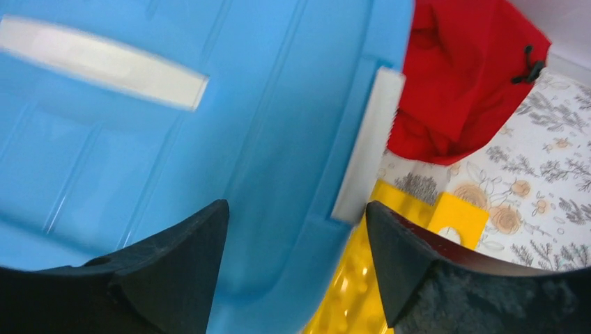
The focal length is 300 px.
Using depth, how far is pixel (121, 135) from pixel (267, 149)? Use inches. No need to be exact. Just the number.
3

how far away is pixel (129, 104) from the camera in this shot
Use inches. No need to be exact. Just the number.
6

So how far away from us is pixel (513, 47) in this picture? Use inches. No need to be exact. Just the number.
11

Pixel (424, 293) or pixel (121, 135), which one's closer?
pixel (424, 293)

Check which of pixel (451, 142) and pixel (267, 149) is farther from the camera.
pixel (451, 142)

Depth estimate for pixel (134, 155), please. Use inches. No need to be exact. Just the number.
6

